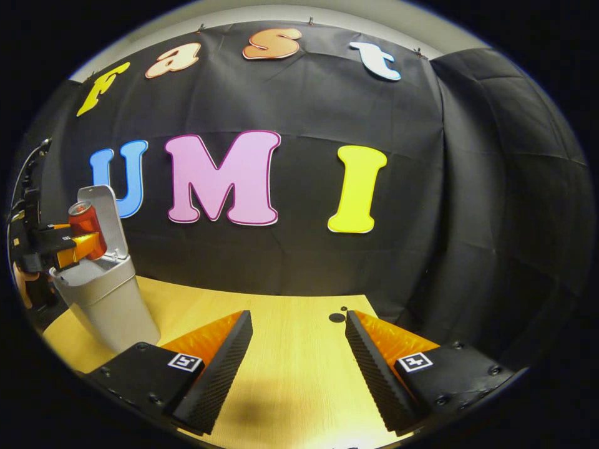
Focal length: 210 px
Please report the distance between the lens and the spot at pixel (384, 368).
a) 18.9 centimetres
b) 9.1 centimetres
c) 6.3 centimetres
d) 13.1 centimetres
c) 6.3 centimetres
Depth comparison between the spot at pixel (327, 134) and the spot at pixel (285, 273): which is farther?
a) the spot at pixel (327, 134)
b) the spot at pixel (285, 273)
b) the spot at pixel (285, 273)
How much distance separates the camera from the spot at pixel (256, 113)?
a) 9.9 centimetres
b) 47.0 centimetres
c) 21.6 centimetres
b) 47.0 centimetres
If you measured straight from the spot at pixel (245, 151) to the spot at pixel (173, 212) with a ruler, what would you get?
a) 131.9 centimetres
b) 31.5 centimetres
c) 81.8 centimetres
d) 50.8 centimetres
b) 31.5 centimetres
